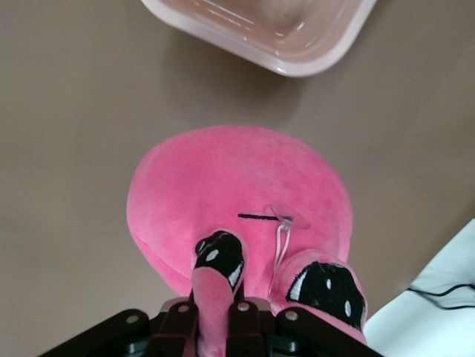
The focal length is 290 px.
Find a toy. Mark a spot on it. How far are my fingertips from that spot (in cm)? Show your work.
Where the fingertips would meet: at (220, 284), depth ~ 16.4 cm
Toy: at (233, 204), depth ~ 19.5 cm
Ahead = object depth - fingertip depth = 19.5 - 16.4 = 3.1 cm
Right of the fingertips ~ 0.7 cm
Down from the fingertips ~ -4.3 cm
Straight-line distance = sqrt(ahead**2 + right**2 + down**2) = sqrt(3.1**2 + 0.7**2 + (-4.3)**2) = 5.3 cm
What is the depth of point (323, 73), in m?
0.432
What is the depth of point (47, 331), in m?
0.738
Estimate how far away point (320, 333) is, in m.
0.098
